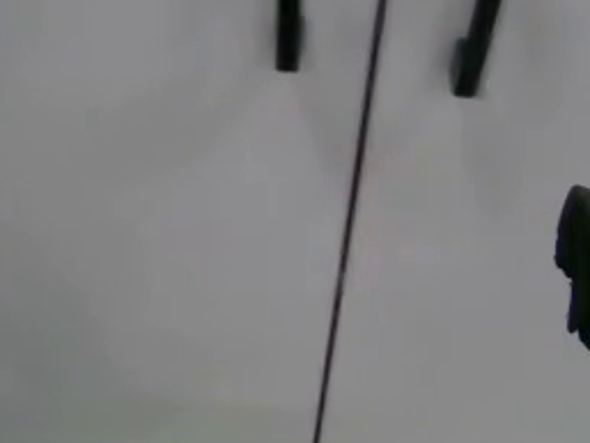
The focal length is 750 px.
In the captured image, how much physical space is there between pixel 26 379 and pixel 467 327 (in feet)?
1.12

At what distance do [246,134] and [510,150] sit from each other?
0.13m

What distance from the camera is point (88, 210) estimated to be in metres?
0.44

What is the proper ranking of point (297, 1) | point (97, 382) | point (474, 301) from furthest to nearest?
point (97, 382) > point (474, 301) > point (297, 1)

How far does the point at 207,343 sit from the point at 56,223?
13.7 centimetres

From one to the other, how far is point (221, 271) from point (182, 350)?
0.09 meters

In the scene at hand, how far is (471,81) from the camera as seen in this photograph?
0.34 metres

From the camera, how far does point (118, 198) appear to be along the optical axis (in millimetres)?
432

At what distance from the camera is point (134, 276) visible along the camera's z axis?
479mm

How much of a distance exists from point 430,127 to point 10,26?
0.21 metres

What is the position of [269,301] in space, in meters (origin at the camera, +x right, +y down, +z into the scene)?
(-0.017, 0.052, 0.483)

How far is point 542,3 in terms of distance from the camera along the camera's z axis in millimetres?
330

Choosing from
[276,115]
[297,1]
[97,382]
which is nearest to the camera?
[297,1]

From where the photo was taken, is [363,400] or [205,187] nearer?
[205,187]

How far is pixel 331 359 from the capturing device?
515mm

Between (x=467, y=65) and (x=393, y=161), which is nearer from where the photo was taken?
(x=467, y=65)

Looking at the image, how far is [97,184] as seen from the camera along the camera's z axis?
42.7 cm

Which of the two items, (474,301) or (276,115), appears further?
(474,301)

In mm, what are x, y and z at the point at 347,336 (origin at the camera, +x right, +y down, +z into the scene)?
(33, 76, 497)

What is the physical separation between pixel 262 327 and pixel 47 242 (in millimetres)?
152

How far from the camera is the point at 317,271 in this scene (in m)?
0.46

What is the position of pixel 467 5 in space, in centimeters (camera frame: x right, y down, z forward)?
(7.4, -9.4, 33.4)

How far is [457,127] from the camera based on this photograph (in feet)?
1.24
